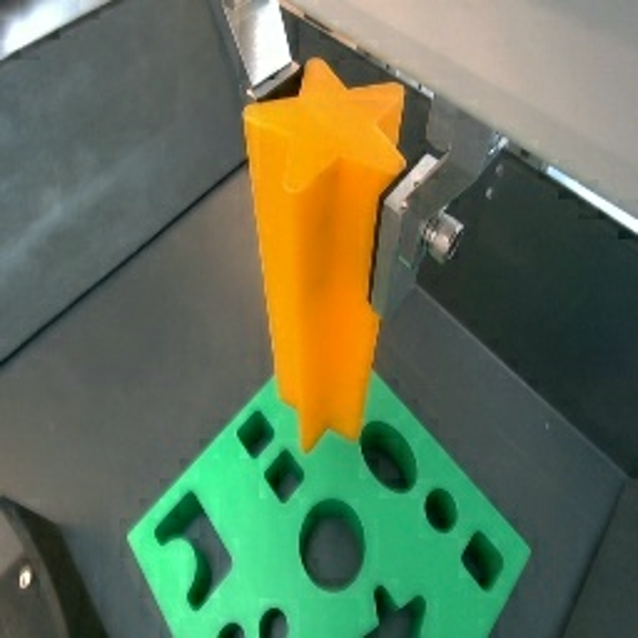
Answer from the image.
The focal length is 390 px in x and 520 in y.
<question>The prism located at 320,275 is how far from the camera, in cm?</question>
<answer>13.5 centimeters</answer>
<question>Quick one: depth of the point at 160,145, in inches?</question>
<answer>18.9 inches</answer>
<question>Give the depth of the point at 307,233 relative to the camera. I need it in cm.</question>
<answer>11.9 centimeters</answer>
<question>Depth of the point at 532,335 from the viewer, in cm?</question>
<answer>37.1 centimeters</answer>
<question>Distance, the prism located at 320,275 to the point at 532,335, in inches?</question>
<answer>12.4 inches</answer>
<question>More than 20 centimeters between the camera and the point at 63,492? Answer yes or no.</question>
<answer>yes</answer>
